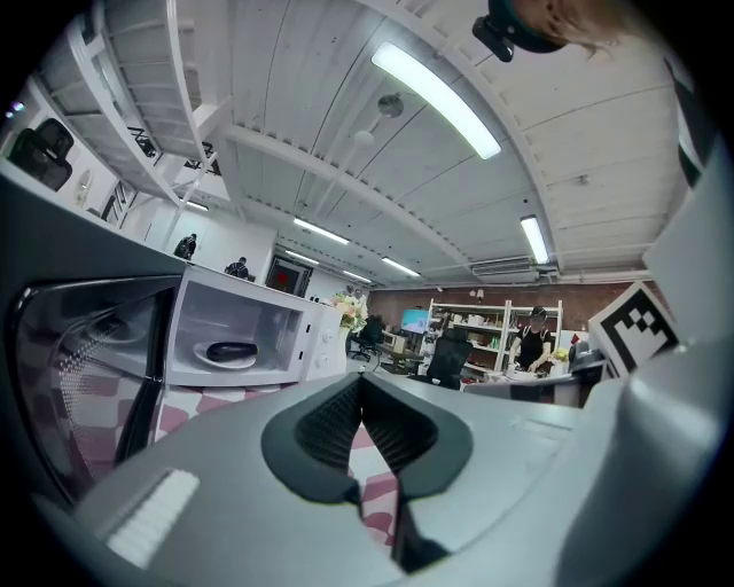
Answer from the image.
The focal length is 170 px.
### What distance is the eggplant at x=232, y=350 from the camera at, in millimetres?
approx. 327 mm

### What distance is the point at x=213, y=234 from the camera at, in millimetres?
approx. 3446 mm

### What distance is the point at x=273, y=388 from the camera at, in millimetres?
approx. 389 mm

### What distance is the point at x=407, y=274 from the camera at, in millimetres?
approx. 4840 mm

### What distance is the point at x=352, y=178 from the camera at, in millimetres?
approx. 2236 mm

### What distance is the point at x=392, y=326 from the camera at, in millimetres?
approx. 4918 mm

